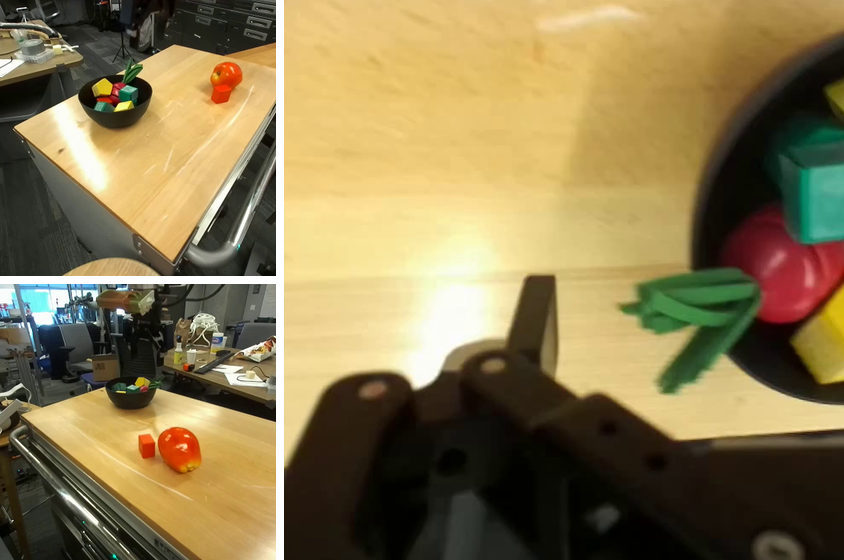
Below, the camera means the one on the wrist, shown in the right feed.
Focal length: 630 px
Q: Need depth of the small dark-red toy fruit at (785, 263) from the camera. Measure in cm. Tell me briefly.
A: About 26.0 centimeters.
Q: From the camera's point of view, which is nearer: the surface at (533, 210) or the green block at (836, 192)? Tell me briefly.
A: The green block at (836, 192) is closer to the camera.
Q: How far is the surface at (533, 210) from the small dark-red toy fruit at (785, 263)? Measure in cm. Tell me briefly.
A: roughly 12.0 centimeters
